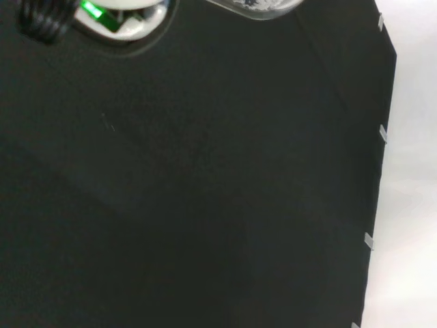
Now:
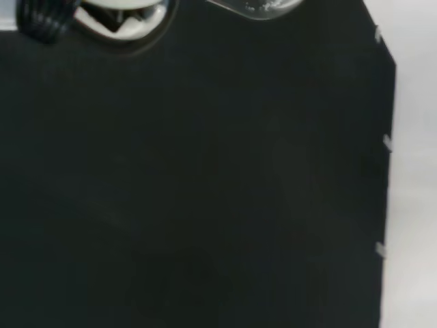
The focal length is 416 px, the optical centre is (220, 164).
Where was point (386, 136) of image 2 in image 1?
[382, 126]
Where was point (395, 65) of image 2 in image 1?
[395, 55]
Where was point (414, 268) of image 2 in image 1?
[401, 261]
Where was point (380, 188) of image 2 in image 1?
[372, 179]
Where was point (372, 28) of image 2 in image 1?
[376, 15]
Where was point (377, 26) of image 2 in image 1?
[380, 14]
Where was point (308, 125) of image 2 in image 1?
[308, 108]
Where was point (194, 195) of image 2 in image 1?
[189, 171]
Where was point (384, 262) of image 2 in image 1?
[371, 253]
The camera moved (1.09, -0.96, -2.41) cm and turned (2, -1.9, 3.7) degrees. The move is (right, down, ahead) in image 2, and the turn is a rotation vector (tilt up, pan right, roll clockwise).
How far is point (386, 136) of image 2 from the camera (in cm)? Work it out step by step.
Match in image 1: (382, 126)
Lens distortion: small
Corrected for the turn = (382, 126) rotated by (-2, 1.9, -3.7) degrees = (395, 129)
Parallax in x = 395 − 386 = 9 px, too small to triangulate
Estimated depth ≈ 92.6 cm
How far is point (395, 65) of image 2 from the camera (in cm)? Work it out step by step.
Match in image 1: (395, 55)
Lens distortion: small
Corrected for the turn = (395, 55) rotated by (-2, 1.9, -3.7) degrees = (403, 57)
Parallax in x = 403 − 395 = 8 px, too small to triangulate
Estimated depth ≈ 103.2 cm
